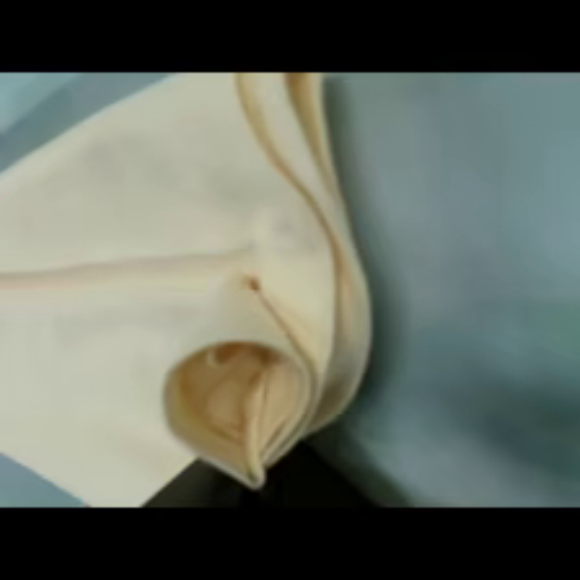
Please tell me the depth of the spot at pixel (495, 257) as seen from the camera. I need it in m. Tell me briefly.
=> 0.123 m, roughly.
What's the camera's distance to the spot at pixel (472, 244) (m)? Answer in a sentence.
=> The spot at pixel (472, 244) sits about 0.125 m away.
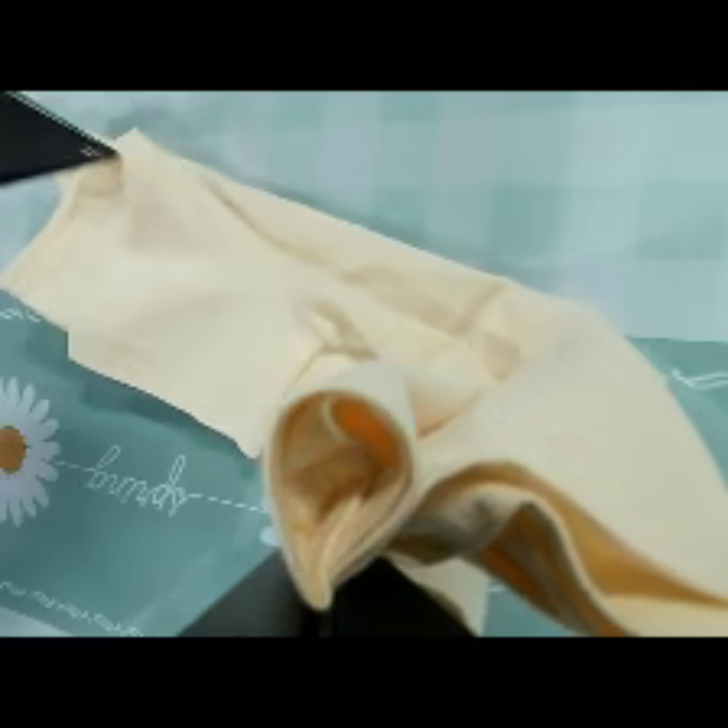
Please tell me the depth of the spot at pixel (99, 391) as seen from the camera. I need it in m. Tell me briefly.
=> 0.575 m, roughly.
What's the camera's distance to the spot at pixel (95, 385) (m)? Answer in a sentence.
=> The spot at pixel (95, 385) sits about 0.577 m away.
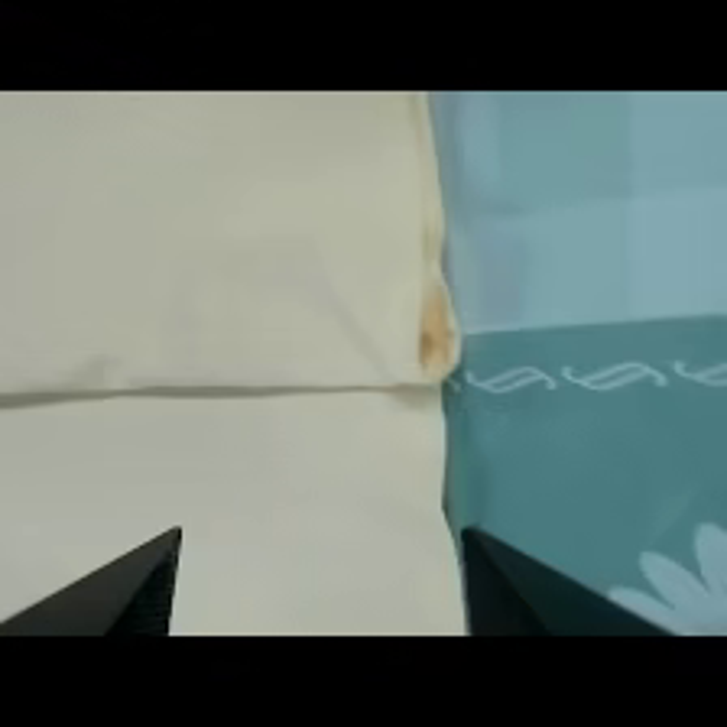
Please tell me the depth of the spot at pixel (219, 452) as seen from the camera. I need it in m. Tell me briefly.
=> 0.359 m, roughly.
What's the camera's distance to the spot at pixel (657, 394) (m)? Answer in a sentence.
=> The spot at pixel (657, 394) sits about 0.250 m away.
